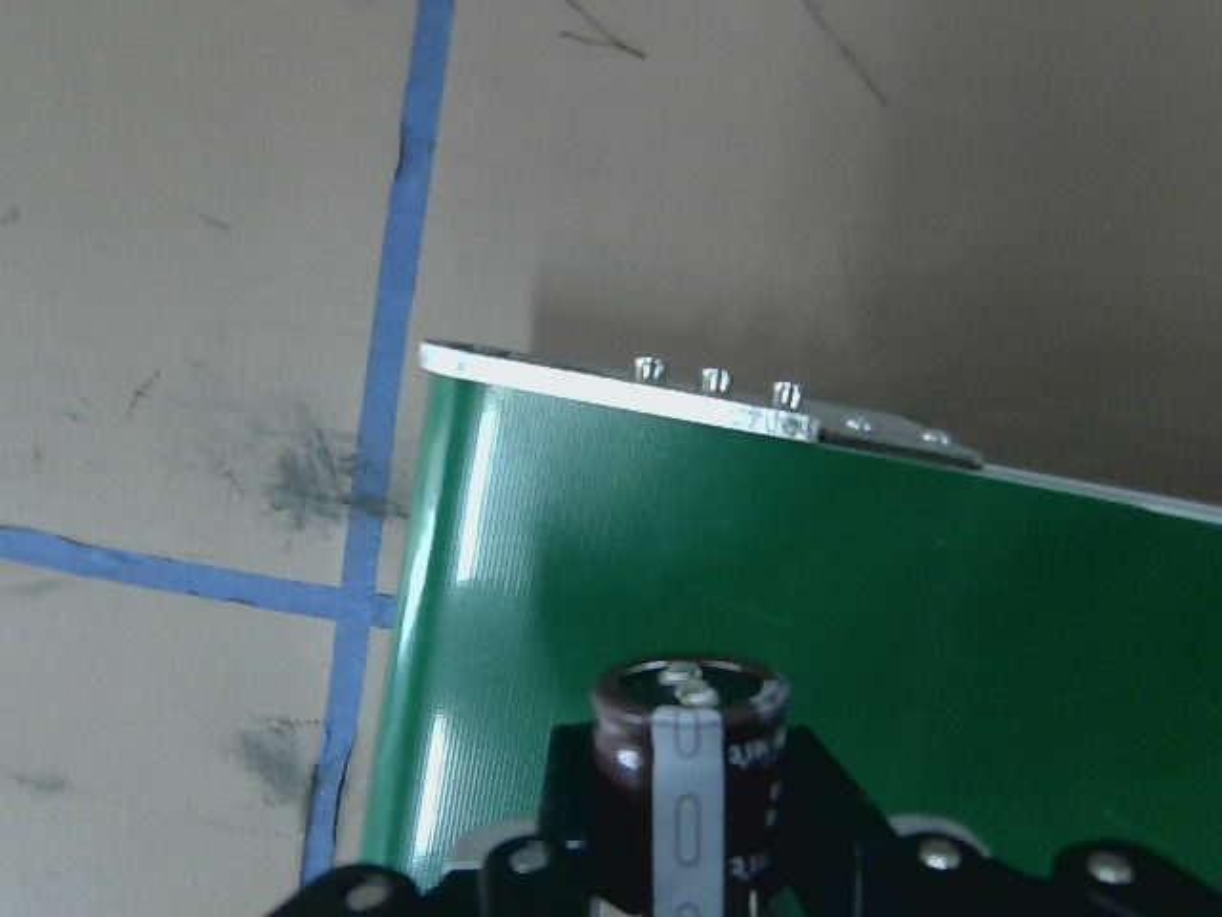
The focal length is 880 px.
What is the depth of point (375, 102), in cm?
23.9
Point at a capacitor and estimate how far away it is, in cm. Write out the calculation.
Position in the image: (690, 730)
Opposite edges: (596, 786), (779, 786)
Span in the image = 779 − 596 = 183 px
Actual span ≈ 2.8 cm
Distance from the camera = focal length × actual span ÷ span in the image = 880 × 2.8 ÷ 183 = 13.5 cm
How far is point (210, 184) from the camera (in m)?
0.245
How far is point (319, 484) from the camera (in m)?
0.255
